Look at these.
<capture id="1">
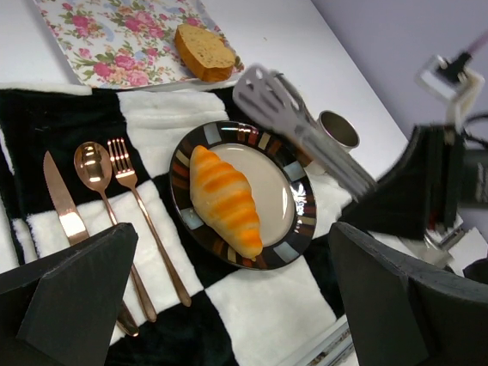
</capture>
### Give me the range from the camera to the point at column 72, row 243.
13.0 inches

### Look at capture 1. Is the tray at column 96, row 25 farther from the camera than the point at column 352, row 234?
Yes

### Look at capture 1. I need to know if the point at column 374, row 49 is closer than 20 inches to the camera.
No

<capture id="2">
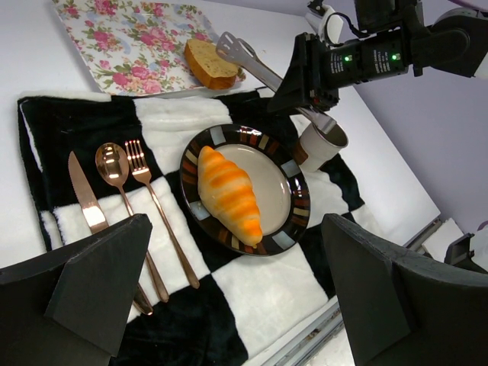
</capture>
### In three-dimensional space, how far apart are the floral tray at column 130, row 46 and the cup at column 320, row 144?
14.4 inches

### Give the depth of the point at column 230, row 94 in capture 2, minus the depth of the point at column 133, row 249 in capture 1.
16.2 inches

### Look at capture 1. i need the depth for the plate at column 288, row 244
17.8 inches

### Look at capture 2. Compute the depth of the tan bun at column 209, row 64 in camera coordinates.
21.1 inches

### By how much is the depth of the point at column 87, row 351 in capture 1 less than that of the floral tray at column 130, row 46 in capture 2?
16.1 inches

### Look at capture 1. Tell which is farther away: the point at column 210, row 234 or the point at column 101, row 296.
The point at column 210, row 234

